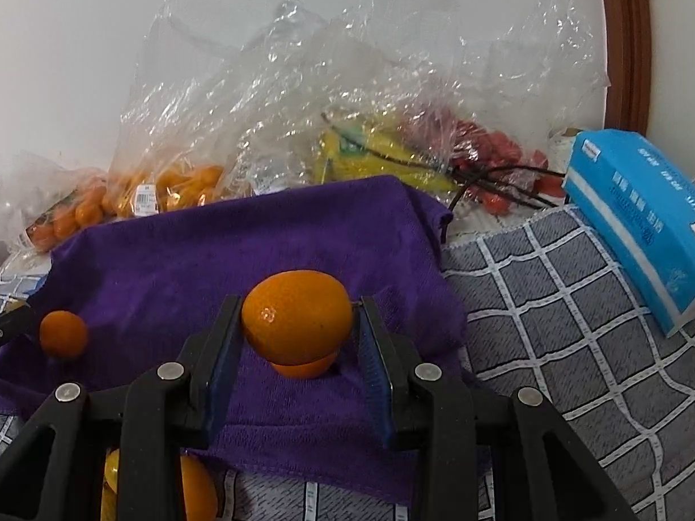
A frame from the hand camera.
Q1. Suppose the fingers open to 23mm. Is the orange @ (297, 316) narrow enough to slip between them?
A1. No

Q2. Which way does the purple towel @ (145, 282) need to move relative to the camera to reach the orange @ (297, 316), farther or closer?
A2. Closer

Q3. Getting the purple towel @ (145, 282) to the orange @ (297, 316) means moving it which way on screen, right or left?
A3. Right

